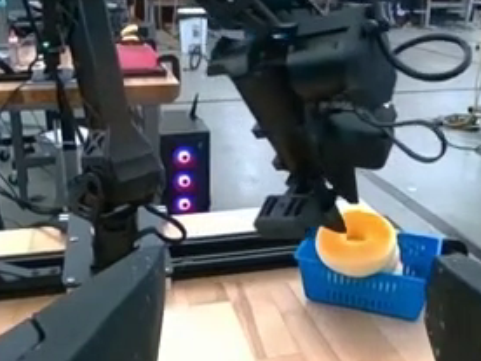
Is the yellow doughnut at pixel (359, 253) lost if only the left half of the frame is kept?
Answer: yes
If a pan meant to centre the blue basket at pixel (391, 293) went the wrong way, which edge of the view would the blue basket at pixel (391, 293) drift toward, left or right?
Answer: right
